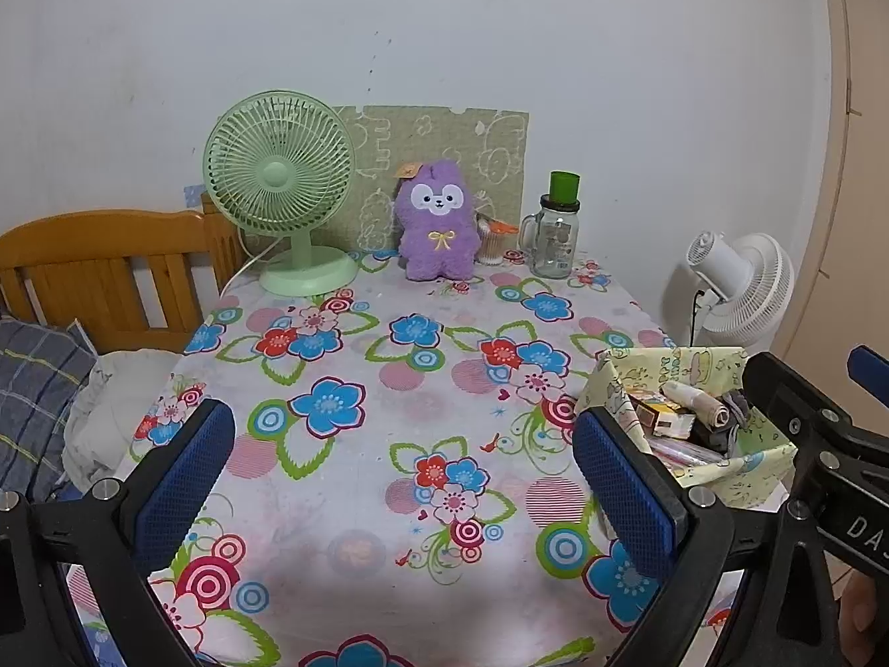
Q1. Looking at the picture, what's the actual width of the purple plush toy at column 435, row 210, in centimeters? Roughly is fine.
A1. 13

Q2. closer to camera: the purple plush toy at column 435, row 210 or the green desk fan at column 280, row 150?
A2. green desk fan

